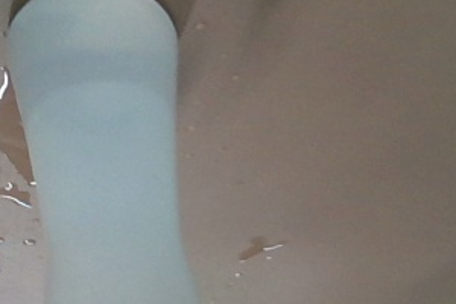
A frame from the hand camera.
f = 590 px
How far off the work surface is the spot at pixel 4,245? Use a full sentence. Measured up from the work surface, the spot at pixel 4,245 is at 0 millimetres.
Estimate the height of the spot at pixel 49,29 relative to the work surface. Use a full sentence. The spot at pixel 49,29 is 16 millimetres above the work surface.
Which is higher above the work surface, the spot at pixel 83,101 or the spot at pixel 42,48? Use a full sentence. Of the spot at pixel 83,101 and the spot at pixel 42,48, the spot at pixel 83,101 is higher.
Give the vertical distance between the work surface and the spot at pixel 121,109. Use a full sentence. The spot at pixel 121,109 is 52 millimetres above the work surface.
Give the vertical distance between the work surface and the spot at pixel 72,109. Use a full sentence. The spot at pixel 72,109 is 51 millimetres above the work surface.
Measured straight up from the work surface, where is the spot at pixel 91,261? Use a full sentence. The spot at pixel 91,261 is 110 millimetres above the work surface.
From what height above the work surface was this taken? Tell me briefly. The camera is 191 millimetres above the work surface.
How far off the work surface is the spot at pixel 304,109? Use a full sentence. Relative to the work surface, the height of the spot at pixel 304,109 is 0 millimetres.
